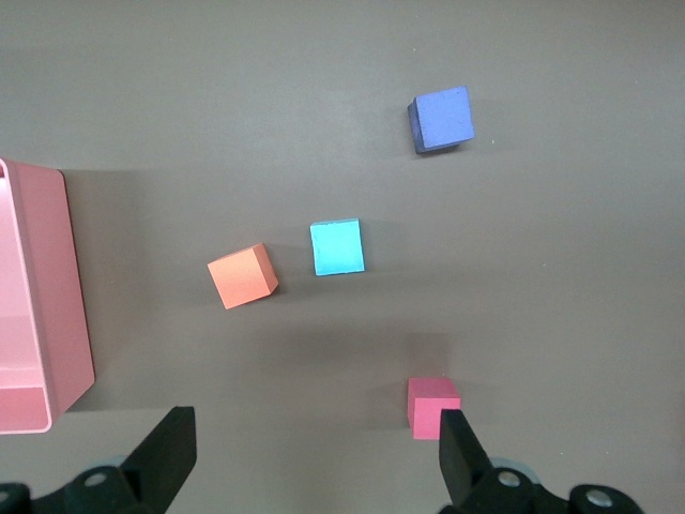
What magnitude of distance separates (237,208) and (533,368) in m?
0.466

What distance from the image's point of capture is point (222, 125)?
0.527 m

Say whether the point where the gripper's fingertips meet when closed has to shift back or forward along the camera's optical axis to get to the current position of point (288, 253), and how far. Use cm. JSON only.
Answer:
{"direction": "forward", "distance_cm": 39.1}

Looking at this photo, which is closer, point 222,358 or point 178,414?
point 178,414

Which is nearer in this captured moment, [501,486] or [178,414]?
[501,486]

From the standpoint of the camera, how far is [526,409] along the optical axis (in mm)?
593

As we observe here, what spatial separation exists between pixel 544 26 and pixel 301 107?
31.6cm

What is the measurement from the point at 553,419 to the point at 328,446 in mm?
330

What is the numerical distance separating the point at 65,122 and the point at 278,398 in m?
0.462

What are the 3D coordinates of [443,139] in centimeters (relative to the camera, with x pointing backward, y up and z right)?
(-47.2, 13.9, 11.2)

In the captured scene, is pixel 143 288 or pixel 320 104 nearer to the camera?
pixel 320 104

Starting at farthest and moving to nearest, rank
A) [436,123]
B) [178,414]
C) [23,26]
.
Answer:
[23,26] > [436,123] > [178,414]

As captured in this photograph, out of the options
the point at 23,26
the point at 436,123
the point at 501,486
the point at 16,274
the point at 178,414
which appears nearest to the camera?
the point at 501,486

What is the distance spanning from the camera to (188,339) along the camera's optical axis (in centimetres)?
57.6

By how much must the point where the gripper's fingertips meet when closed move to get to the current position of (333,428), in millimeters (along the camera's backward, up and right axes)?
(-434, -179, -8)

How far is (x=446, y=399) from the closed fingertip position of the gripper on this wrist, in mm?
399

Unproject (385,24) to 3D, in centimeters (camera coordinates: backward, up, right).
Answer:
(-50.7, 29.2, 4.9)

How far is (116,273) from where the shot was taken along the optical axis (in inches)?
22.05

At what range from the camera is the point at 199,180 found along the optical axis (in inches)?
21.22

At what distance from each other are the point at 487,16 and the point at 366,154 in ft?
0.728

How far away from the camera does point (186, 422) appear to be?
144mm

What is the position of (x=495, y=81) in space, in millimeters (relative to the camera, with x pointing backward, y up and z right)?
(-518, 226, 187)

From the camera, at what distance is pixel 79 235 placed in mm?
551

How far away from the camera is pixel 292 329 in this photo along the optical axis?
0.573 meters

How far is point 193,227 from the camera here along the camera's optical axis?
0.549 meters

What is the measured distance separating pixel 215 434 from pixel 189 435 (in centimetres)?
50.9

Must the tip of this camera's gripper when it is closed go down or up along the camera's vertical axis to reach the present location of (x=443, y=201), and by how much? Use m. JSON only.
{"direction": "up", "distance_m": 0.140}
